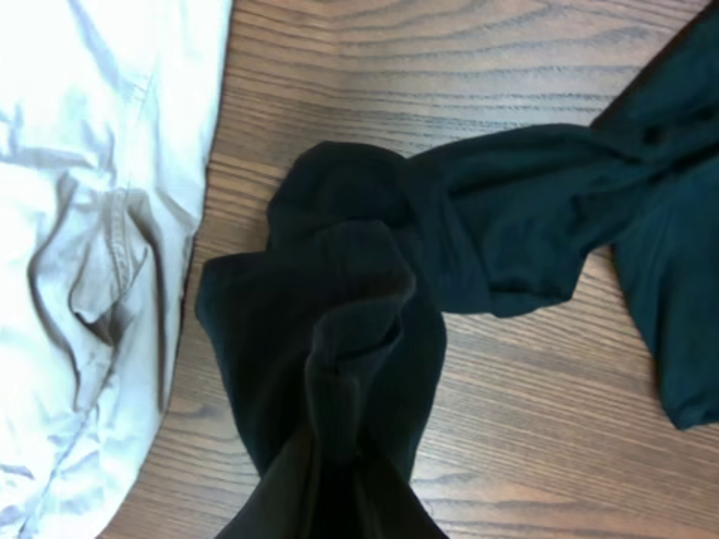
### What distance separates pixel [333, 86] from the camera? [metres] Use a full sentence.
From where the picture was taken, pixel [333, 86] is about 0.281 metres away.

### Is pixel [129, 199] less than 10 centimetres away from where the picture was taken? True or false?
False.

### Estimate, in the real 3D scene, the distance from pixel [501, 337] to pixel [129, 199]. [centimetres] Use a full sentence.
The distance from pixel [501, 337] to pixel [129, 199] is 23.7 centimetres.

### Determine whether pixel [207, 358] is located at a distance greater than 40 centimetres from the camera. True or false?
False.

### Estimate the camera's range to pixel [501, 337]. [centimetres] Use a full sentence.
The z-distance from the camera to pixel [501, 337] is 30.6 centimetres.

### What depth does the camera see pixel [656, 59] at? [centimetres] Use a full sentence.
Pixel [656, 59] is at a depth of 27.6 centimetres.

